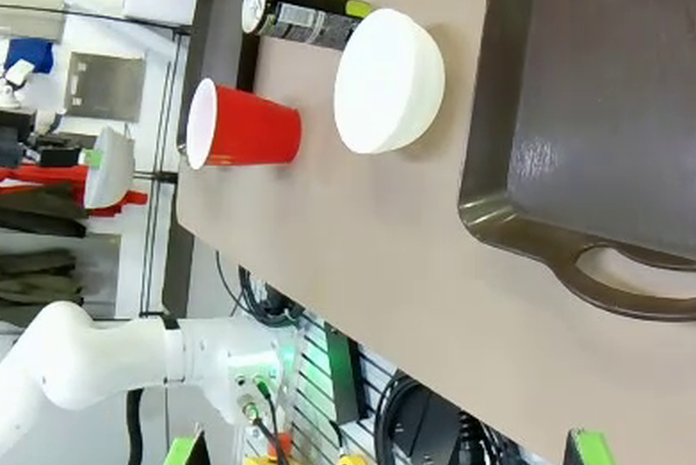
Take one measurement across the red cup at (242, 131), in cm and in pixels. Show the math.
Real size: about 7.9 cm
Edges: (242, 91), (242, 164)
Size in pixels = 164 - 91 = 73 px
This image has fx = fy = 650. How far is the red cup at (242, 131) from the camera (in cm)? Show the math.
Distance from the camera = focal length * real size / size in pixels = 650 * 7.9 / 73 = 70.3 cm
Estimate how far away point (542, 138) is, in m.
0.392
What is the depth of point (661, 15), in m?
0.312
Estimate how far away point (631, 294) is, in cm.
30.4
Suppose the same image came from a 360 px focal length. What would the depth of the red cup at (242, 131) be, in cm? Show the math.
Distance from the camera = focal length * real size / size in pixels = 360 * 7.9 / 73 = 39.0 cm
